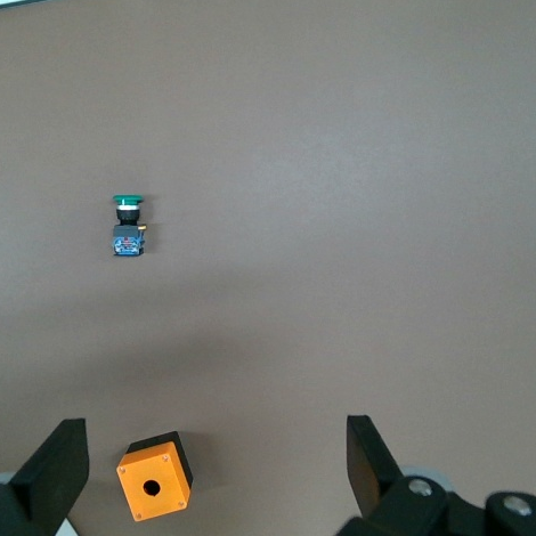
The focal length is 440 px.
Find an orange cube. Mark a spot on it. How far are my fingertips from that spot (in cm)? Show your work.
Where the fingertips would meet: at (217, 424), depth ≈ 16.4 cm
Orange cube: at (155, 477), depth ≈ 57.0 cm
Forward = object depth - fingertip depth = 57.0 - 16.4 = 40.6 cm
Right of the fingertips ≈ -10.8 cm
Down from the fingertips ≈ 21.7 cm
Straight-line distance = √(forward² + right² + down²) = √(40.6² + (-10.8)² + 21.7²) = 47.3 cm
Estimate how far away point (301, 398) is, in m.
0.61
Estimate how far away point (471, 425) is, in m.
0.61
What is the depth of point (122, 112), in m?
0.58
